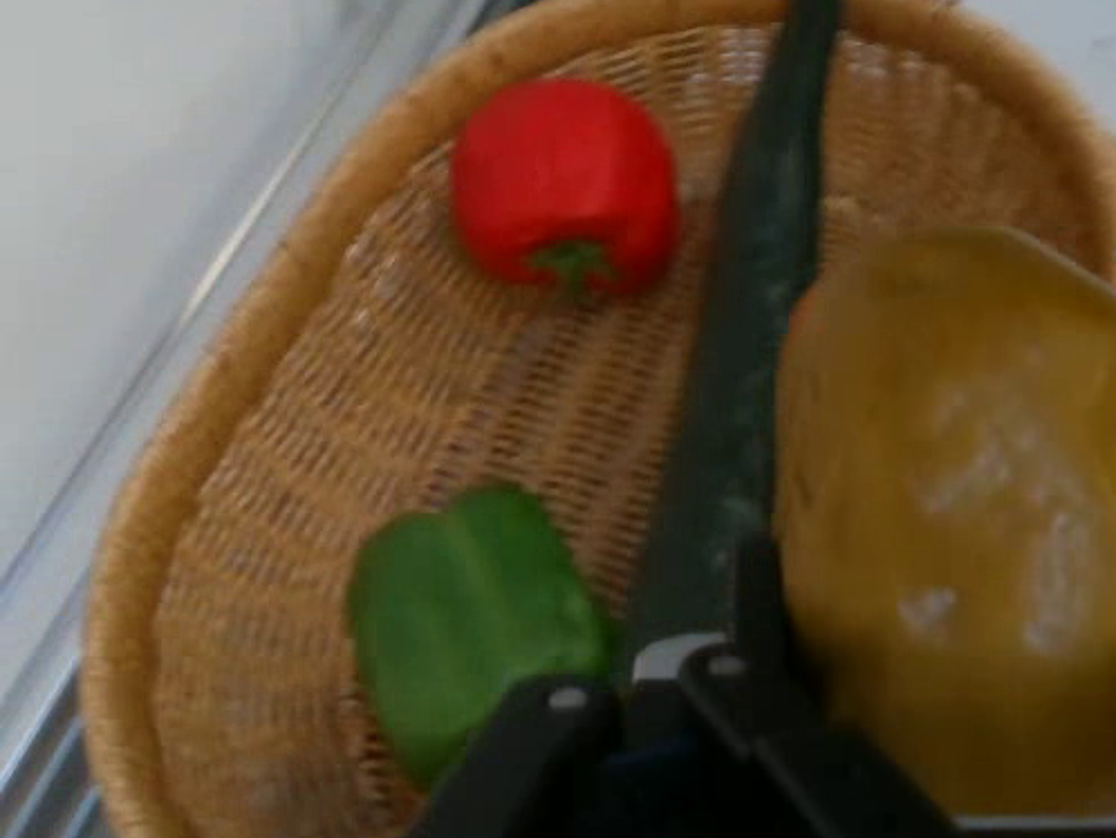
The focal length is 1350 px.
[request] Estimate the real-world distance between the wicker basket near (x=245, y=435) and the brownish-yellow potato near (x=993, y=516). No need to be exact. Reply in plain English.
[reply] Going straight from the wicker basket near (x=245, y=435) to the brownish-yellow potato near (x=993, y=516) covers 0.33 m.
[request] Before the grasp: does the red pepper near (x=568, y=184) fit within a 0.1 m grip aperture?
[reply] Yes.
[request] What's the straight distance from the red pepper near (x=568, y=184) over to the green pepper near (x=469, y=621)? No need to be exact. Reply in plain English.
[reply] The actual distance between the red pepper near (x=568, y=184) and the green pepper near (x=469, y=621) is close to 0.15 m.
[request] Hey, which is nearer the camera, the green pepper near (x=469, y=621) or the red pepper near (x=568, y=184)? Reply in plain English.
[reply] Checking the green pepper near (x=469, y=621) against the red pepper near (x=568, y=184), the one with less depth is the green pepper.
